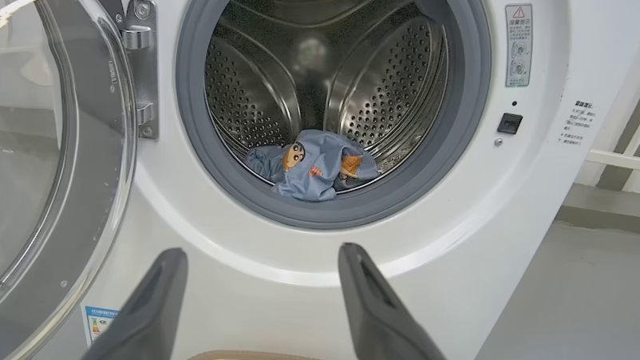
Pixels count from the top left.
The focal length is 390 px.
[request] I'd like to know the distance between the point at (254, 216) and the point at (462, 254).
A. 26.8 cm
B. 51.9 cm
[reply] A. 26.8 cm
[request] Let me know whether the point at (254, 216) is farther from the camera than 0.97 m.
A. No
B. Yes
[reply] A. No
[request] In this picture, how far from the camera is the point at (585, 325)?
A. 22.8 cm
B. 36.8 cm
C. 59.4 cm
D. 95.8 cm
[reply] D. 95.8 cm
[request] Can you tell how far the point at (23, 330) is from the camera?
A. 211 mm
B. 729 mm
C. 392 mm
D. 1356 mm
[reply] A. 211 mm
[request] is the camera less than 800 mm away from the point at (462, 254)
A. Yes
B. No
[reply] A. Yes
